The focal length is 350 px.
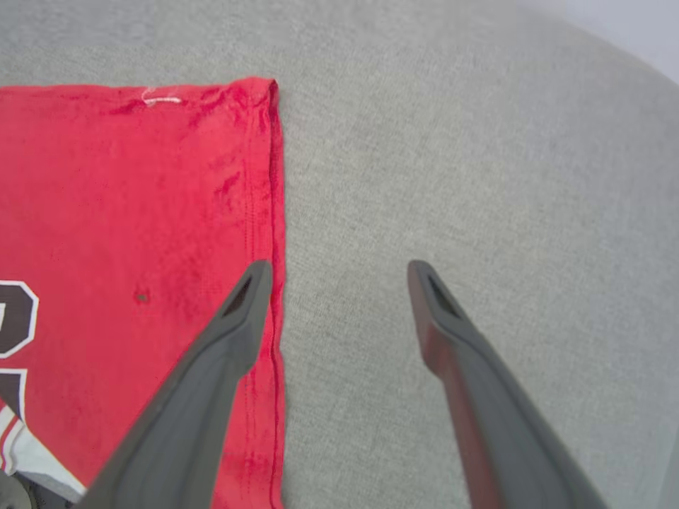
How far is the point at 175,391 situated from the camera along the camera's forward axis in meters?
0.067

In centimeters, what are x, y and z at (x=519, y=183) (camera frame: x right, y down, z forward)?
(13.3, -5.3, 25.7)

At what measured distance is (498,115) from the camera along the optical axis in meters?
0.267

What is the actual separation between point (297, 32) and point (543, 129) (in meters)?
0.206

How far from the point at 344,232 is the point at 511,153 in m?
0.144

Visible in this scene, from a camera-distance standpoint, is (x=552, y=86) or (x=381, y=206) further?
(x=552, y=86)

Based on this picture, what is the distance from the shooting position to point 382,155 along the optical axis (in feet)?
0.805

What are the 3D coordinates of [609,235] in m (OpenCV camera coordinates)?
(0.205, -0.015, 0.261)

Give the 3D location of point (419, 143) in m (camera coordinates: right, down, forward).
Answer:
(0.058, -0.081, 0.251)

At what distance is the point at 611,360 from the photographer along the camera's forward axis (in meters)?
0.243

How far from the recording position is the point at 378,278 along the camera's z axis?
9.05 inches

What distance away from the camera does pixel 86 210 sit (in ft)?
0.711

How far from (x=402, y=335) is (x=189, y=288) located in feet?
0.452

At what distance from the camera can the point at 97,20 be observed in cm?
24.4

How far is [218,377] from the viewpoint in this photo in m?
0.073

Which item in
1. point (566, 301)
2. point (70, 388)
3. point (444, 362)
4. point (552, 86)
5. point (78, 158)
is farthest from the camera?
point (552, 86)

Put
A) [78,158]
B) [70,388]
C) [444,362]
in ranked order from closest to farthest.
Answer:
[444,362] → [70,388] → [78,158]

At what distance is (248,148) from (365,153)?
0.263ft

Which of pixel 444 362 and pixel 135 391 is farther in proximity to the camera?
pixel 135 391

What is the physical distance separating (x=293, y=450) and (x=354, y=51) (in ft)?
0.931

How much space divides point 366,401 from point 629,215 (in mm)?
248

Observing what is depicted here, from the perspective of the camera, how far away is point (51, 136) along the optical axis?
0.222 m

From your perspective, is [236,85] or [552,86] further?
[552,86]
